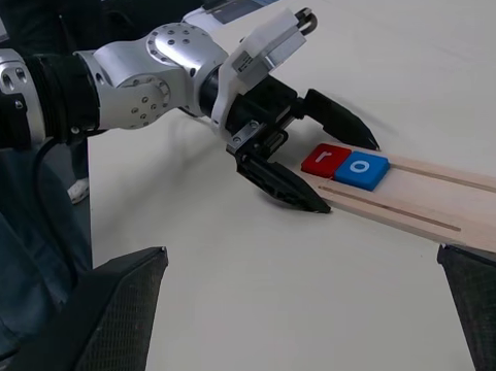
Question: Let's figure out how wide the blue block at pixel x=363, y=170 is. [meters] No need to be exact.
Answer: Approx. 0.03m.

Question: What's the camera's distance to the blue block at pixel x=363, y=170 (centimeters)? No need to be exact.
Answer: Approx. 30cm.

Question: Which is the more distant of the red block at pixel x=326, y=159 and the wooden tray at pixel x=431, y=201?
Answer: The red block.

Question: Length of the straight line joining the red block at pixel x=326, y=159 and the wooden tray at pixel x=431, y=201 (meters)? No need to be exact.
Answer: Approx. 0.09m.

